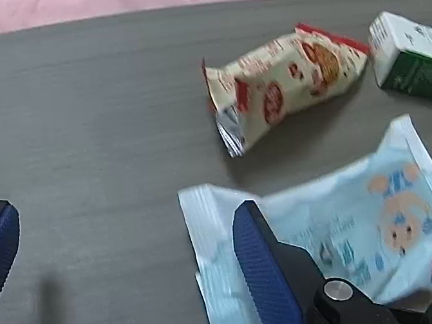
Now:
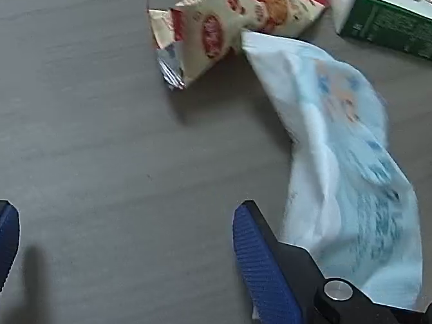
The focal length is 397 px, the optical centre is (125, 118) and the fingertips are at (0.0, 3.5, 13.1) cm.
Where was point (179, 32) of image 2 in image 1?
[244, 102]
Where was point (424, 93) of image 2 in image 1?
out of view
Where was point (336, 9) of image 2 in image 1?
[378, 61]
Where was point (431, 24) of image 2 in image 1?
out of view
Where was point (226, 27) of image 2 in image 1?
[285, 93]
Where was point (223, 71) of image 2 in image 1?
[275, 130]
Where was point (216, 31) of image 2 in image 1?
[277, 99]
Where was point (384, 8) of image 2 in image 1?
[425, 63]
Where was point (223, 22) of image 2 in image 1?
[283, 89]
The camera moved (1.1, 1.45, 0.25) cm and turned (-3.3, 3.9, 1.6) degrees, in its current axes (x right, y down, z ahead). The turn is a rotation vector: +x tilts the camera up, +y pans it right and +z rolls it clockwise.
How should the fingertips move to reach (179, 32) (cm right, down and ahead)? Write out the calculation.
Same point in image 1: (244, 102)
Lens distortion: small
With the camera's turn undone = (244, 102) rotated by (3.3, -3.9, -1.6) degrees = (215, 77)
Shift in y = 77 - 32 = 45 px
Pixels from centre = 77 - 118 = -41 px
Depth = (focal length * move down - pixels from centre * move ahead) / shift = (397 * 1.45 - (-41) * 0.25) / 45 = (575.65 - (-10.25)) / 45 = 585.9 / 45 = 13.0 cm
Right of the camera = (x - centre x) * depth / focal length = (179 - 125) * 13.0 / 397 = 1.8 cm
Down from the camera = (y - centre y) * depth / focal length = (32 - 118) * 13.0 / 397 = -2.8 cm
Offset = (right, down, depth) - fingertips = (1.8, -2.8, 13.0) - (0.0, 3.5, 13.1) = (1.8, -6.3, -0.1) cm
Would the fingertips close on that exact spot? no
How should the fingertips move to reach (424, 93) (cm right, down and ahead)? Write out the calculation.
Same point in image 1: out of view, so can't triangulate
Depth ~ 17.4 cm
Right of the camera ~ 16.6 cm
Down from the camera ~ -1.4 cm
Offset = (right, down, depth) - fingertips = (16.6, -1.4, 17.4) - (0.0, 3.5, 13.1) = (16.6, -4.9, 4.3) cm
Would the fingertips close on that exact spot? no
